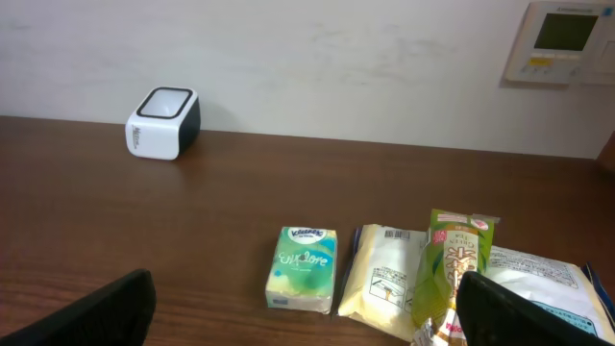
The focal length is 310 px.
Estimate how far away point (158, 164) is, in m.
0.50
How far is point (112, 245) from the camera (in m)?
0.34
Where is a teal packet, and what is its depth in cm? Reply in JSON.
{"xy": [302, 274], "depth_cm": 25.4}
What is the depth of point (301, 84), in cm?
58.3
